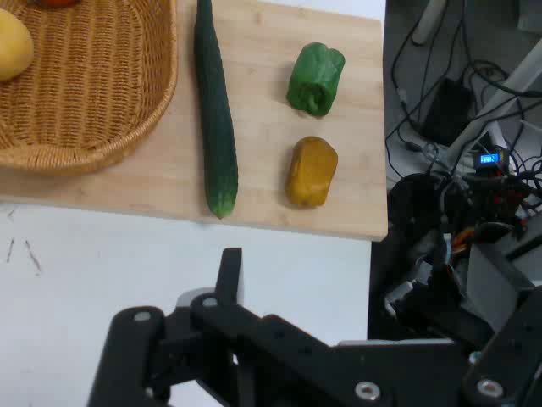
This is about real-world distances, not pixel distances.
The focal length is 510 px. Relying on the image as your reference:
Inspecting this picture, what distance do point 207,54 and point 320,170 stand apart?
0.220m

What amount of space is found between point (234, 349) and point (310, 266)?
493 mm

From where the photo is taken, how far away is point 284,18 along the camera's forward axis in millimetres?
760

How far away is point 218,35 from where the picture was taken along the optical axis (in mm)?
728

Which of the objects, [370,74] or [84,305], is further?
[370,74]

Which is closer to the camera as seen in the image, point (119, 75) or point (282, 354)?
point (282, 354)

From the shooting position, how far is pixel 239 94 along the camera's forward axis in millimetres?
693

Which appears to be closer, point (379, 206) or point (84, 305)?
point (84, 305)

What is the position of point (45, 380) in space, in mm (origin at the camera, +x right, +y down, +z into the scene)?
(-226, 178, 517)

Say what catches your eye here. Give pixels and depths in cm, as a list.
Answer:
- cucumber [216,109]: 63.6 cm

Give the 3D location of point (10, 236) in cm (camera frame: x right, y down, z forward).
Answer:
(-28.8, 3.8, 57.1)

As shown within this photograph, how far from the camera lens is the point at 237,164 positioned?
0.647m

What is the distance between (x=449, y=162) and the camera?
1463mm

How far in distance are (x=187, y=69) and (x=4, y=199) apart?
0.281 metres

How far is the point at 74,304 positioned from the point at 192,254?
5.34 inches

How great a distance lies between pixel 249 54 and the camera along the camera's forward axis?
2.371ft

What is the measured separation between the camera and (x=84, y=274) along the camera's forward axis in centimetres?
56.6

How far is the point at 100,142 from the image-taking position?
24.47 inches
